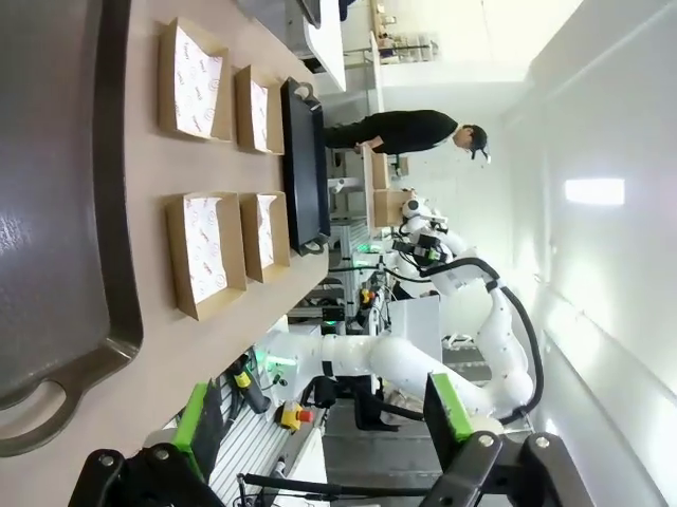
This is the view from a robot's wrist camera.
Pixel 65,82 lies at roughly 253mm from the camera.
The camera is separated from pixel 128,435 by 321mm.
The estimated depth of pixel 613,346 from the camera is 2418mm.
The estimated depth of pixel 195,442 from the camera is 98mm.
Pixel 292,371 lies at roughly 1017mm from the camera.
